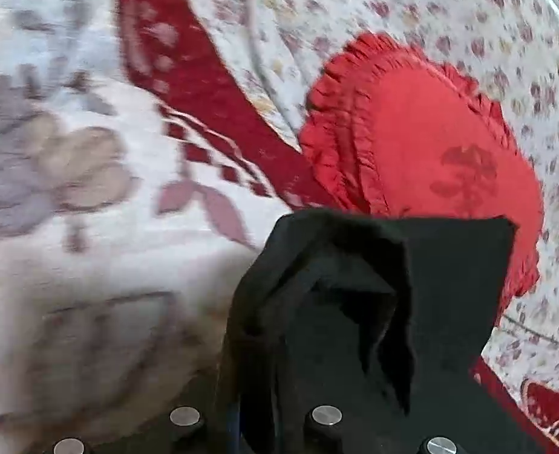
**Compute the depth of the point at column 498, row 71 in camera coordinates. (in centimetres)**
Approx. 49.9 cm.

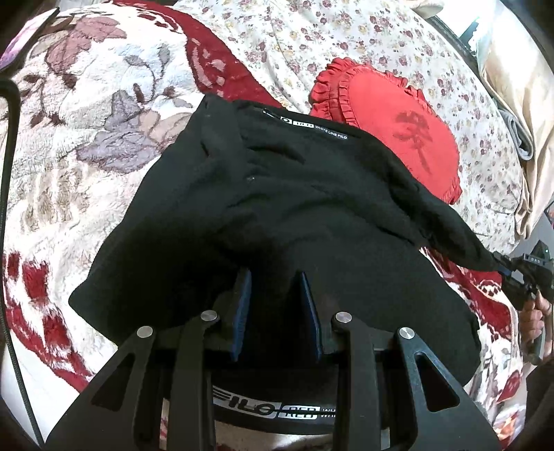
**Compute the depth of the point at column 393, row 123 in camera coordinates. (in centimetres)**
Approx. 30.9 cm.

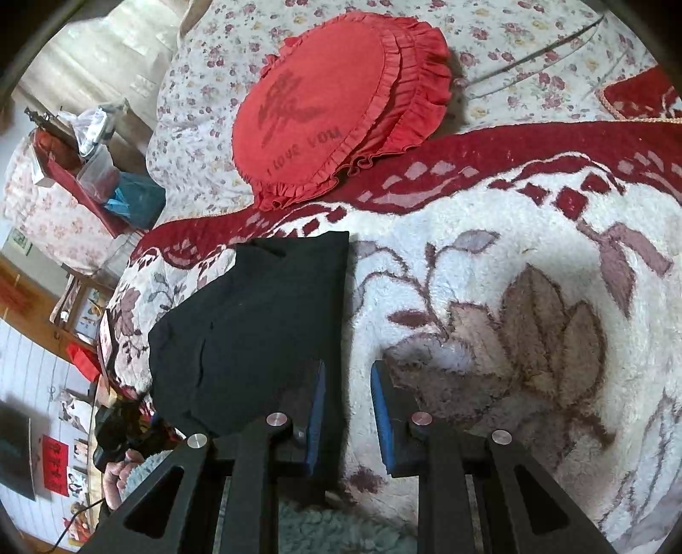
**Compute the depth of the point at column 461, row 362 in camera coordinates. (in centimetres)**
Approx. 12.6 cm.

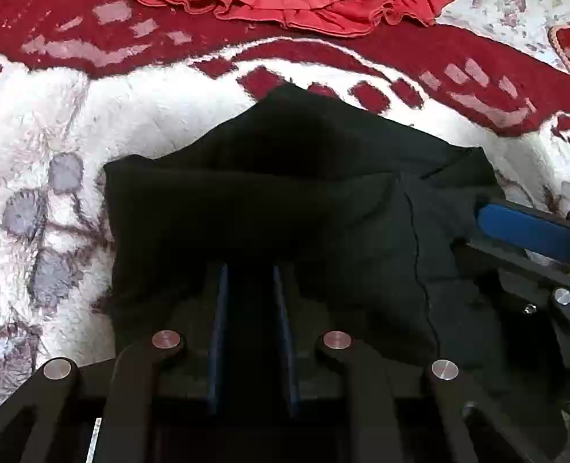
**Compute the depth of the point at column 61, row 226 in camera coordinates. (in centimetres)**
Approx. 12.4 cm.

